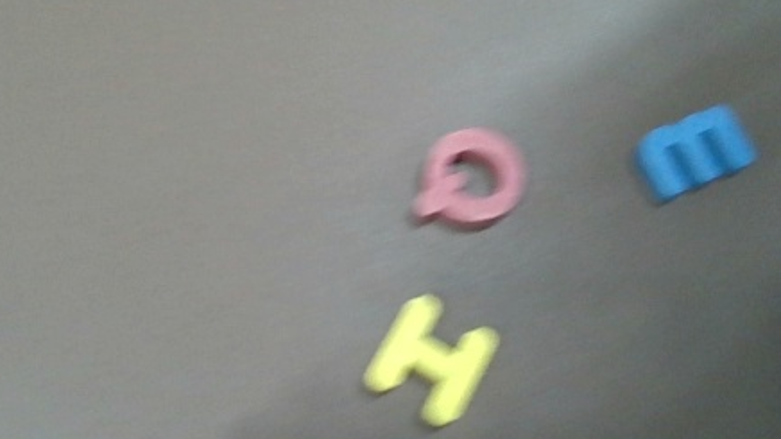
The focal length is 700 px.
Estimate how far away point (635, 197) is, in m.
0.240
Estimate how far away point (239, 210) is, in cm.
23.1
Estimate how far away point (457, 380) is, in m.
0.212
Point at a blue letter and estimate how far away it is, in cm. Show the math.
Pixel: (692, 151)
Edge pixels: (680, 120), (707, 184)
Size in pixels = sqrt((707 - 680)^2 + (184 - 120)^2) = 69 px
Actual size: about 2.4 cm
Distance from the camera = focal length * actual size / size in pixels = 700 * 2.4 / 69 = 24.3 cm
